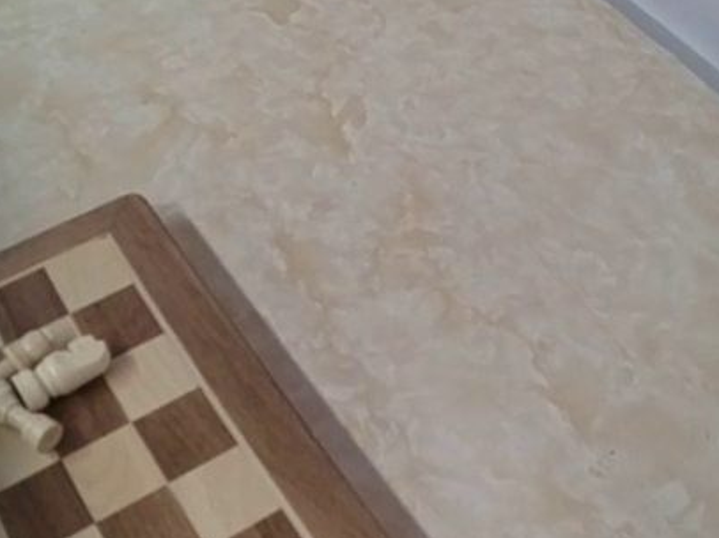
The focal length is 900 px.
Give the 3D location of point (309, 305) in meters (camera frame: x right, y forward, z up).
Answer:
(-0.023, 0.404, -0.016)

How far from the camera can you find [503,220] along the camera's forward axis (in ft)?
1.438

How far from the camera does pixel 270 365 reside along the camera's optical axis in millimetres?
384

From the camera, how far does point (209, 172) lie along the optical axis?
45.9cm

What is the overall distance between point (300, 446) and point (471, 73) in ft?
0.883

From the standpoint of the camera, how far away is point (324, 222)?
0.436 metres

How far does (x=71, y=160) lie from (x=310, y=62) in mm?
147

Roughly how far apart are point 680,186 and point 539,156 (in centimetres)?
7.6

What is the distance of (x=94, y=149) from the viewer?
0.469 m

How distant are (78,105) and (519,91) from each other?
248mm

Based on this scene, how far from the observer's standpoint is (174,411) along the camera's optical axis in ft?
1.115

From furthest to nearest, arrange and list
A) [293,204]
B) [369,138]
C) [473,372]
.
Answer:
1. [369,138]
2. [293,204]
3. [473,372]

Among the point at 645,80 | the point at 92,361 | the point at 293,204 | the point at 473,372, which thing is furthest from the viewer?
the point at 645,80

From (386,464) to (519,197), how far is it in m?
0.164

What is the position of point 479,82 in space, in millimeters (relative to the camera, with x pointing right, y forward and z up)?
(68, 508, 107)

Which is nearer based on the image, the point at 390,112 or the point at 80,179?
the point at 80,179

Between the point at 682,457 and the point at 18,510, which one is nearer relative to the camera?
the point at 18,510

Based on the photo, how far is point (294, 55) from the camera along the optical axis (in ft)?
1.710

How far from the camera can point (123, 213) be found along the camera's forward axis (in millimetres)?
406

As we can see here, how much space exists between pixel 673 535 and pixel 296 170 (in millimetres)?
253

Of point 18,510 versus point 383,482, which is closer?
point 18,510

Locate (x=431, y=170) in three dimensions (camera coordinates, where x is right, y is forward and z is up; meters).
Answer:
(0.037, 0.460, 0.050)

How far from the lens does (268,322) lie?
15.67 inches
